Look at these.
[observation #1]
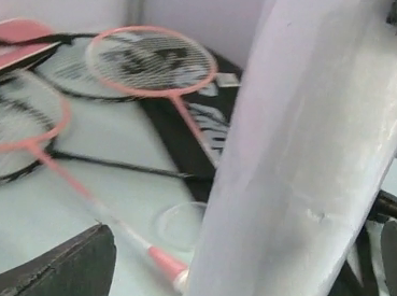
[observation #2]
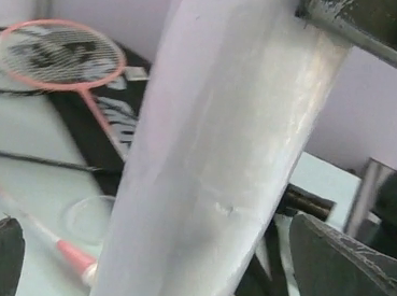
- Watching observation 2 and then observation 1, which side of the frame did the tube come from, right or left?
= left
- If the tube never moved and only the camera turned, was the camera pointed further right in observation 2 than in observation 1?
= yes
